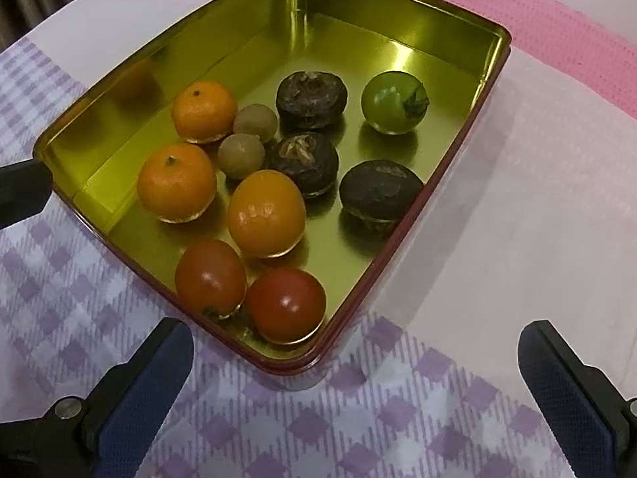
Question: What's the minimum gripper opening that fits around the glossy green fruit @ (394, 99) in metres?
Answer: The glossy green fruit @ (394, 99) has a width of 0.036 metres.

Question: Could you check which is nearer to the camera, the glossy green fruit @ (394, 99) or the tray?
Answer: Between the glossy green fruit @ (394, 99) and the tray, the one more in the foreground is the glossy green fruit.

